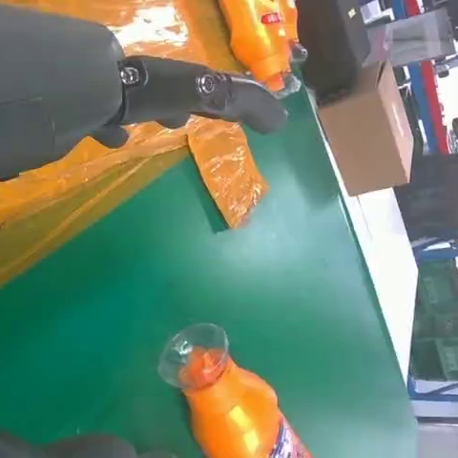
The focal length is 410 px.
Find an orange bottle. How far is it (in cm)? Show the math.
Position in the image: (256, 19)
Opposite edges: (232, 49), (285, 35)
Size in pixels = √((285 - 232)² + (49 - 35)²) = 55 px
True size ≈ 7.0 cm
Depth = focal length × true size / size in pixels = 410 × 7.0 / 55 = 52.2 cm
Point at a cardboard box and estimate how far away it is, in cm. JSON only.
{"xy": [364, 121], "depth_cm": 77.8}
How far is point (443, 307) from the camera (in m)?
2.414
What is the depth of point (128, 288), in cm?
32.9
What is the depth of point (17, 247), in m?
0.263
